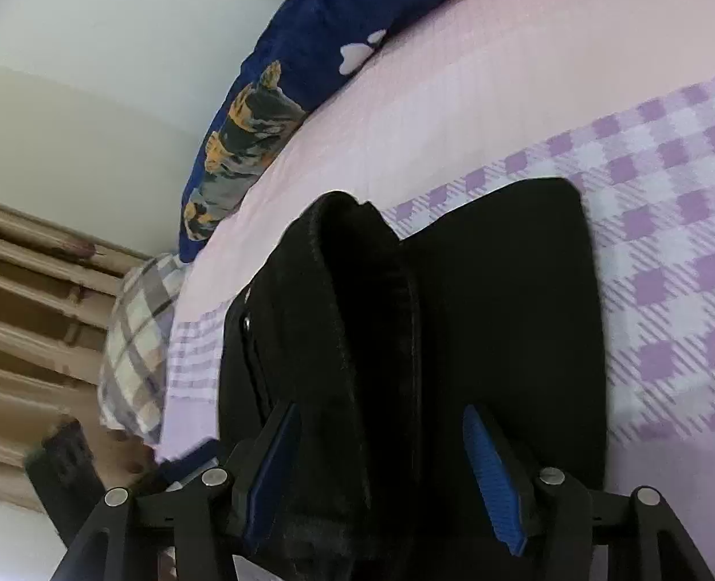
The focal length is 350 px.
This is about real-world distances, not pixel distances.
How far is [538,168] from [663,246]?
0.073 metres

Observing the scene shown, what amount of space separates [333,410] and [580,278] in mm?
100

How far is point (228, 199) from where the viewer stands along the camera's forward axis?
0.542 m

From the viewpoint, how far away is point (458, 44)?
226mm

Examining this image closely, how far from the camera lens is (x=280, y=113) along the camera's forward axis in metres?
0.400

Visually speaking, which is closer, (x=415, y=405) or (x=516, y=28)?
(x=415, y=405)

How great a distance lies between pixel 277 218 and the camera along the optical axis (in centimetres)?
38.4

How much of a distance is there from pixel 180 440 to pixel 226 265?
0.295m

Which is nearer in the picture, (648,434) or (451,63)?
(648,434)

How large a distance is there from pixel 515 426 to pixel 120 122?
0.822 meters

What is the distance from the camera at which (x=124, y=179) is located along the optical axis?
2.379ft

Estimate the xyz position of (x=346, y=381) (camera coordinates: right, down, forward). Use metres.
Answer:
(-0.004, 0.032, 0.120)

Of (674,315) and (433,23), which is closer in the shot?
(674,315)

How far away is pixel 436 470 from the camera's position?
119mm

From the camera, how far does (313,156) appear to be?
1.183ft

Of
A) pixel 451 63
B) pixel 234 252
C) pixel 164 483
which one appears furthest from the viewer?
pixel 234 252

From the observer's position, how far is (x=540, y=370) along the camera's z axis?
103 mm

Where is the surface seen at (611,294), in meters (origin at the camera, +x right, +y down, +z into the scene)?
(0.090, 0.000, 0.103)

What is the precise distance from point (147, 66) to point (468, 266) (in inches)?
25.52

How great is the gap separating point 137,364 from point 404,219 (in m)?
0.779

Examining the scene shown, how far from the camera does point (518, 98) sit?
164mm

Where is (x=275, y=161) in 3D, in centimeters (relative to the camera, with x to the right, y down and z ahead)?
(-11.7, -18.3, 47.1)

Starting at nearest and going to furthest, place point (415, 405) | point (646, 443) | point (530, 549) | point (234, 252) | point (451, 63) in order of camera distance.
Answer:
point (530, 549) < point (646, 443) < point (415, 405) < point (451, 63) < point (234, 252)
